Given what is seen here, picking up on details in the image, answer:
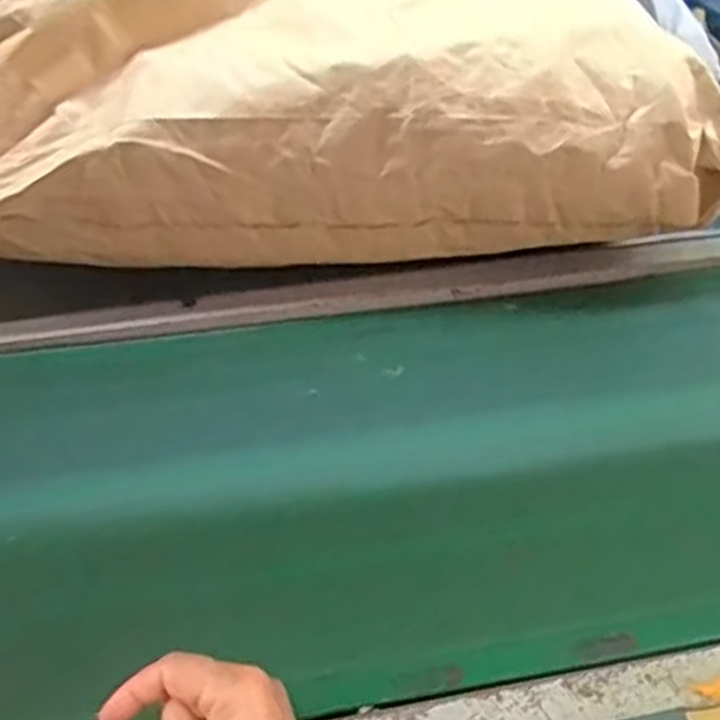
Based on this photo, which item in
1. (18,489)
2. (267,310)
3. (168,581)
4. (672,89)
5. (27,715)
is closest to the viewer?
(27,715)

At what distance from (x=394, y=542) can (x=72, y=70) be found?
20.63 inches

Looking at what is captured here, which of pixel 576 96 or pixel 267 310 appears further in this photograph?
pixel 267 310

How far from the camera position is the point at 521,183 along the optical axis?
2.497 ft

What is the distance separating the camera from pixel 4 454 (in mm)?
696

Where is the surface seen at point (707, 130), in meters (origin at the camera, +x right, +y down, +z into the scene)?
(0.309, -0.204, 0.745)

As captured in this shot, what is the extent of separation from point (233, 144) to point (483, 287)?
259 mm

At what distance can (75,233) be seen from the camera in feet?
2.66

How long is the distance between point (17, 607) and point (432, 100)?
0.51 meters

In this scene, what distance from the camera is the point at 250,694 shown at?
0.41m

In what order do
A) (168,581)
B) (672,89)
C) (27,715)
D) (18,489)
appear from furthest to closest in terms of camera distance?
(672,89)
(18,489)
(168,581)
(27,715)

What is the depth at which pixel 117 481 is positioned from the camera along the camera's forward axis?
0.65m

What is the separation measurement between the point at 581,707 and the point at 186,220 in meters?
0.54

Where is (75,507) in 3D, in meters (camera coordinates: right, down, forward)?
(-0.205, 0.108, 0.637)

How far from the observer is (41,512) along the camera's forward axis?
63.8 centimetres

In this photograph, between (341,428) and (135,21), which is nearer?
(341,428)

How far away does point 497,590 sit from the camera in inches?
21.15

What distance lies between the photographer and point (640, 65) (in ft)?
2.46

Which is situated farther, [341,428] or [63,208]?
[63,208]

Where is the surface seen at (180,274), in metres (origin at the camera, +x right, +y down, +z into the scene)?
(-0.168, -0.080, 0.842)

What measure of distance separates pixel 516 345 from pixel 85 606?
401mm

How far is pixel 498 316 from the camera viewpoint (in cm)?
78.7

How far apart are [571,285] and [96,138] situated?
0.45 m
